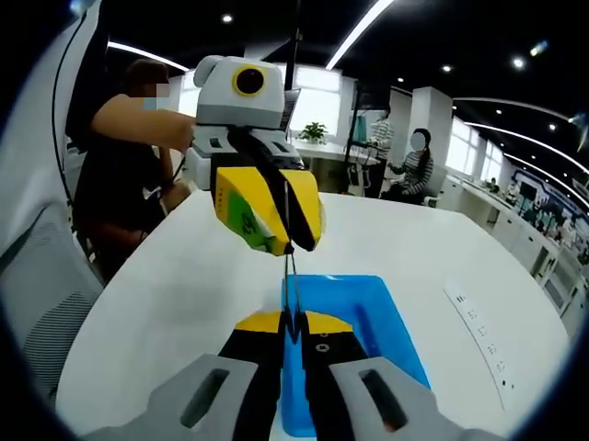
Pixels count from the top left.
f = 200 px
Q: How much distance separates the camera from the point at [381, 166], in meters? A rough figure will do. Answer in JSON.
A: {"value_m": 2.0}
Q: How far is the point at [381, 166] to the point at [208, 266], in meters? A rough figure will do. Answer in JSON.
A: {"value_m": 2.2}
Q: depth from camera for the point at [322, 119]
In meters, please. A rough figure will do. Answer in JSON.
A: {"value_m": 3.7}
